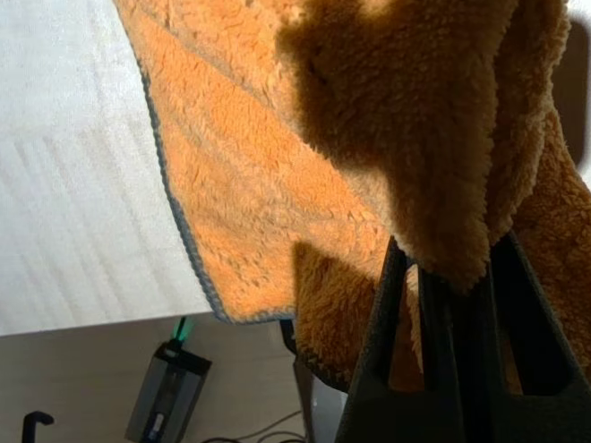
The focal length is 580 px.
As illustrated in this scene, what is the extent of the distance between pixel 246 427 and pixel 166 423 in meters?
0.129

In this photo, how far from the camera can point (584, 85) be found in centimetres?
17.0

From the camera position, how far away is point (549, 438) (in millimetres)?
71

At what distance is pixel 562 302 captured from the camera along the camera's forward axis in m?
0.112

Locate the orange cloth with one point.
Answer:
(359, 108)

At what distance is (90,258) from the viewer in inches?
8.81

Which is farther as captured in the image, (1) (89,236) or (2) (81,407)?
(2) (81,407)

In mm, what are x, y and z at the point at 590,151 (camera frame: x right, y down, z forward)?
(96, -23, 176)

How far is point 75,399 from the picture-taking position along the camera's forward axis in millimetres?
1045

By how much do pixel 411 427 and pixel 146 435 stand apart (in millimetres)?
1003

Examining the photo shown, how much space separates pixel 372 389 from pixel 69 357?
1035mm

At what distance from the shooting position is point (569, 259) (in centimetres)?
11.2

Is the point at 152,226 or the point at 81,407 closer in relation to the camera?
the point at 152,226

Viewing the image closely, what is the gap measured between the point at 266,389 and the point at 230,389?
0.060m

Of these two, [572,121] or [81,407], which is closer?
[572,121]

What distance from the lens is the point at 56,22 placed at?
0.656 ft

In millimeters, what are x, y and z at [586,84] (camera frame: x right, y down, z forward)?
(91, -43, 170)

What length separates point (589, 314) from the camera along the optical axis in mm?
111
